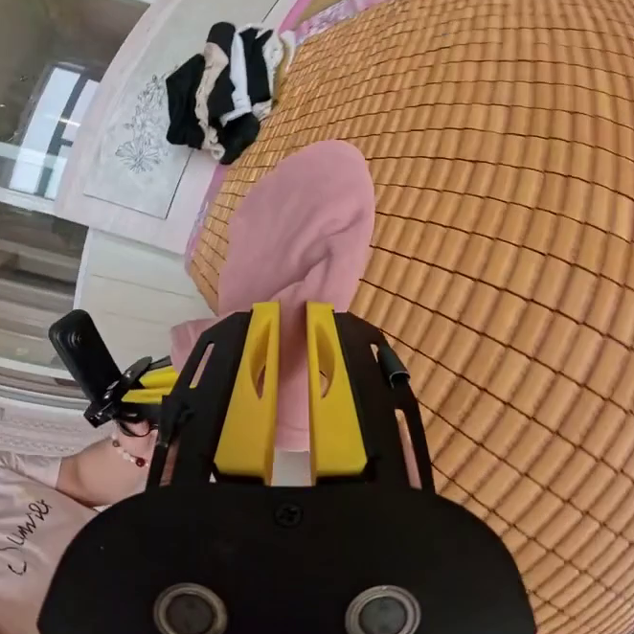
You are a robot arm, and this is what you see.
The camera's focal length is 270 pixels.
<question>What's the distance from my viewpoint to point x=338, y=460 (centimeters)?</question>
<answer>6.2 cm.</answer>
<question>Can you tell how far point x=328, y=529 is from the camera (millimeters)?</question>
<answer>44 mm.</answer>
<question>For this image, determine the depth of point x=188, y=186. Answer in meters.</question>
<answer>0.858 m.</answer>
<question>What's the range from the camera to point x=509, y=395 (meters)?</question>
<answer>0.180 m.</answer>
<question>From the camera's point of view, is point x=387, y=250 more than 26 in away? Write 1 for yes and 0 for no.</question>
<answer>0</answer>
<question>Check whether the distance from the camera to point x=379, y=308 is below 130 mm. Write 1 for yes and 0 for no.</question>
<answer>0</answer>
